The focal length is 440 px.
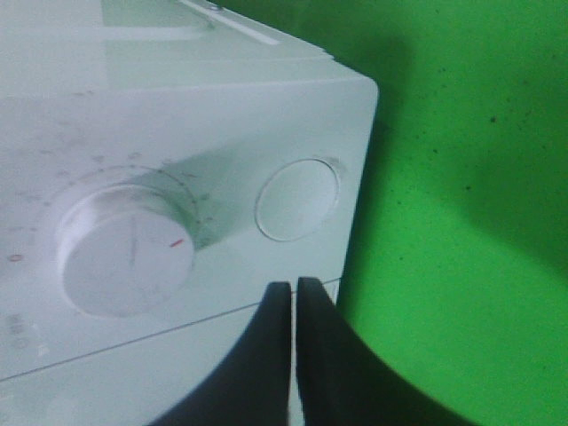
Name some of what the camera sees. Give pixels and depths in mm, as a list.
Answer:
- round button (297, 200): 163 mm

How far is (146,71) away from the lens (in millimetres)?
139

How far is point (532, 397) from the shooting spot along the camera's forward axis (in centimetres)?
13.8

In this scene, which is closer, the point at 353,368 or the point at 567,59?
the point at 353,368

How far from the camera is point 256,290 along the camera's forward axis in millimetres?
178

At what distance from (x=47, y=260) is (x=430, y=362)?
0.142 meters

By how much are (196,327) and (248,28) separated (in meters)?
0.153

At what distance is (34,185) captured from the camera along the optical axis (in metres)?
0.120

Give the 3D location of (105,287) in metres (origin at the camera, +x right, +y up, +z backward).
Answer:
(-0.051, -0.026, -0.127)

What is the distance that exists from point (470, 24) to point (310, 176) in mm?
71

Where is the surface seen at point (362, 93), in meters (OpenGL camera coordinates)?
(0.027, 0.036, -0.155)

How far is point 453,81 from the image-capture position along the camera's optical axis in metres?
0.149

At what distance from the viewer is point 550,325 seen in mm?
129

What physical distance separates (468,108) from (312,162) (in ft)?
0.177

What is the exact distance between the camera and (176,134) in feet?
0.429

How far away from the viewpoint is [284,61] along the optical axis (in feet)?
0.563

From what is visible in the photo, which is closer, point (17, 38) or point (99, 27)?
point (17, 38)

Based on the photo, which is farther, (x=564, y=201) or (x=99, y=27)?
(x=99, y=27)
